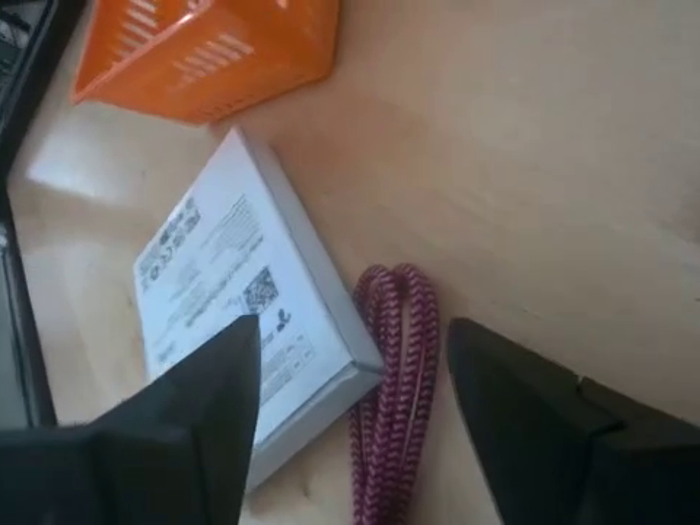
Question: i need the depth for point <661, 120>
(Unit: meters)
Answer: 0.100m

Question: In the actual world, point <229, 82> is how far from point <511, 401>? (Unit: meters)
Answer: 0.153m

Question: Which has more distance from the camera: point <524, 476> or point <229, 82>?
Answer: point <229, 82>

